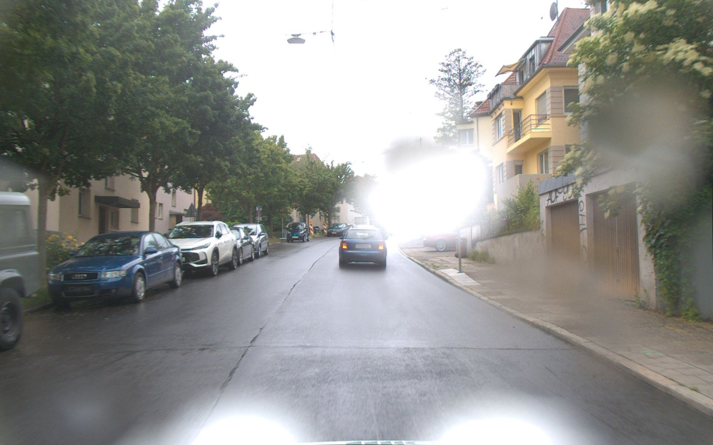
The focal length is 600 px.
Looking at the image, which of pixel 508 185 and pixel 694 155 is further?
pixel 508 185

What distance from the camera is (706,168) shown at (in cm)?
991

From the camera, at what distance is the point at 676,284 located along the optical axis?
9.80 m

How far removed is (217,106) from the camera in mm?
22254

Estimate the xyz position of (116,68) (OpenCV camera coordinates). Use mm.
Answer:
(-5423, -3166, 13251)

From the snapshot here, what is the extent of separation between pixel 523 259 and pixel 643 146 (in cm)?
811

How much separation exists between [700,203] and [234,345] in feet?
24.1

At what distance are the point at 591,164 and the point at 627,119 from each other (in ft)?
2.82

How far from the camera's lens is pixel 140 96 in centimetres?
1439

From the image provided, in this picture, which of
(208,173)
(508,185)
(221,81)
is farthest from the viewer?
(508,185)

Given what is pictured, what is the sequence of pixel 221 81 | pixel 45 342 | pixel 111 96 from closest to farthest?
pixel 45 342 < pixel 111 96 < pixel 221 81

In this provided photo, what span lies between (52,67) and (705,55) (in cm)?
1028

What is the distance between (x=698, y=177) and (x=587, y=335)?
3.61 meters

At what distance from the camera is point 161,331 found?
8.68 metres

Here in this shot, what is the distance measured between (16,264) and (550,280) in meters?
12.6

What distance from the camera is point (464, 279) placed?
1701 cm

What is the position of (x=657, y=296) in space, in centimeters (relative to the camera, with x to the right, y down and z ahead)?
(520, 130, 1058)

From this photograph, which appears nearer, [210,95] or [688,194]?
[688,194]

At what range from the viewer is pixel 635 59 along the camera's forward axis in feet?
29.5

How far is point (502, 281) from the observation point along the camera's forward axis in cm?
1631

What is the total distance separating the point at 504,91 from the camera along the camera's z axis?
119 feet

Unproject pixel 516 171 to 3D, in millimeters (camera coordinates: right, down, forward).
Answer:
(9332, -2748, 36265)

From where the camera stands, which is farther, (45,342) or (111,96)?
(111,96)
